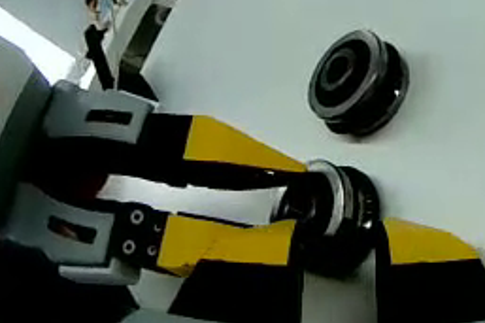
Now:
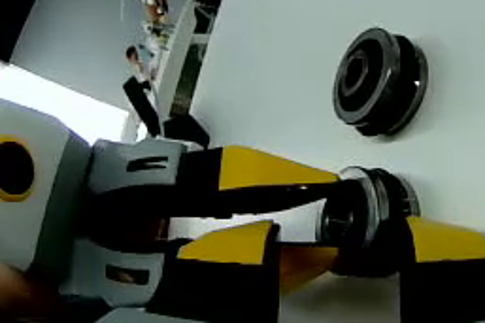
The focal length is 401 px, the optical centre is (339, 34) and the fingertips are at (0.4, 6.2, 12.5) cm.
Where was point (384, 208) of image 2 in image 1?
[349, 207]
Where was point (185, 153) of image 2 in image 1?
[152, 114]
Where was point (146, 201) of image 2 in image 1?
[100, 155]
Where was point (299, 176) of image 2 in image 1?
[267, 160]
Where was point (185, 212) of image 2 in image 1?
[138, 173]
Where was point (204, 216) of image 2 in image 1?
[158, 181]
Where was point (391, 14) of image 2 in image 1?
[380, 19]
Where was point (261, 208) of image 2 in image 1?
[219, 184]
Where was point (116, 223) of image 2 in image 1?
[63, 173]
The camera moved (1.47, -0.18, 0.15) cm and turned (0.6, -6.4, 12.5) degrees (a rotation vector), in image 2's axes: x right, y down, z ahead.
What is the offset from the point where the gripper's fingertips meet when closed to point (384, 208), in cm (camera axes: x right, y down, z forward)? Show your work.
In image 1: (349, 207)
Lens distortion: large, but it mostly cancels out here
Corrected for the turn = (349, 207) rotated by (-0.6, 6.4, -12.5) degrees = (433, 203)
Parallax in x = 433 − 384 = 49 px
Pixels from centre = 433 − 339 = 94 px
Depth = (focal length × move right − pixels from centre × move ahead) / parallax = (401 × 1.47 − 94 × 0.15) / 49 = (589.47 − 14.1) / 49 = 575.37 / 49 = 11.7 cm
Right of the camera ≈ 1.4 cm
Down from the camera ≈ 5.5 cm
Offset = (right, down, depth) − fingertips = (1.4, 5.5, 11.7) − (0.4, 6.2, 12.5) = (1.0, -0.7, -0.8) cm
Between the fingers? yes
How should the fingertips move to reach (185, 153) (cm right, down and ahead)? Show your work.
In image 1: (152, 114)
Lens distortion: large, but it mostly cancels out here
Corrected for the turn = (152, 114) rotated by (-0.6, 6.4, -12.5) degrees = (224, 147)
Parallax in x = 224 − 185 = 39 px
Pixels from centre = 224 − 339 = -115 px
Depth = (focal length × move right − pixels from centre × move ahead) / parallax = (401 × 1.47 − (-115) × 0.15) / 39 = (589.47 − (-17.25)) / 39 = 606.72 / 39 = 15.6 cm
Right of the camera ≈ -6.5 cm
Down from the camera ≈ 5.0 cm
Offset = (right, down, depth) − fingertips = (-6.5, 5.0, 15.6) − (0.4, 6.2, 12.5) = (-6.9, -1.2, 3.1) cm
Between the fingers? no
